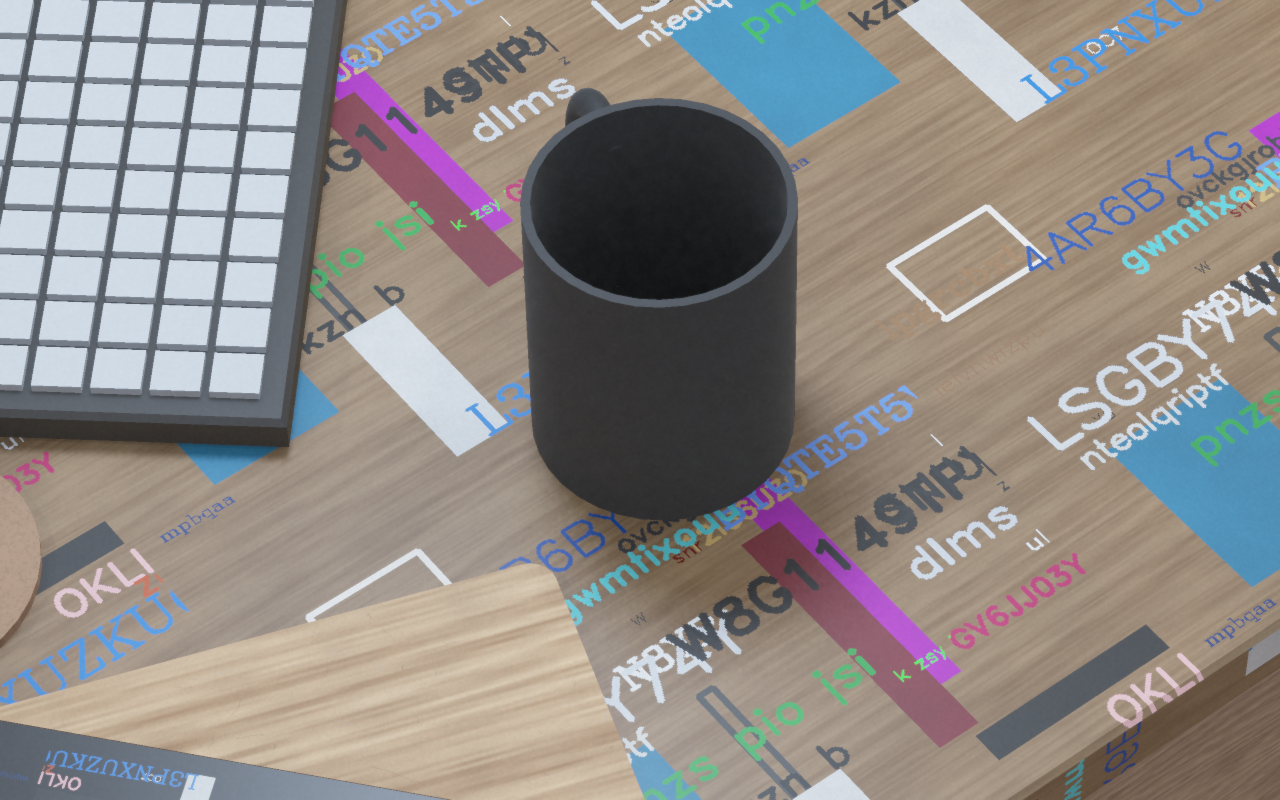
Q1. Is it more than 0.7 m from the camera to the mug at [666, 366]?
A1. Yes.

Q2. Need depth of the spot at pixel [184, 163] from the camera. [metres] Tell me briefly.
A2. That's 1.62 m.

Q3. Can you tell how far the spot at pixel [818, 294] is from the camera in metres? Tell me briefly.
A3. Estimated at 1.61 m.

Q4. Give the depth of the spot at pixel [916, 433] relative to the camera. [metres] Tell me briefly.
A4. Approximately 1.57 m.

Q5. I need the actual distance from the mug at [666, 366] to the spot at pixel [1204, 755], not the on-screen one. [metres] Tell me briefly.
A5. Around 1.15 m, point to point.

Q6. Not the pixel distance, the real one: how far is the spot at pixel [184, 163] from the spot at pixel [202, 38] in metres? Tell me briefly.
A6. Roughly 0.06 m.

